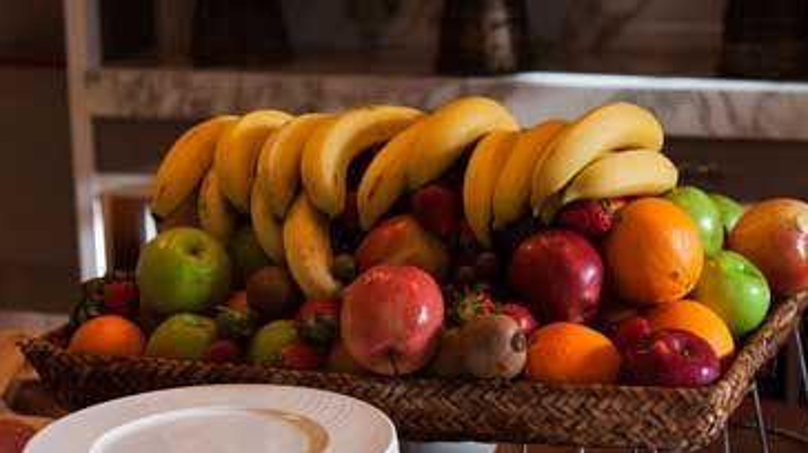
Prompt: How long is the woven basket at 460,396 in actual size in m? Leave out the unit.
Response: 0.52

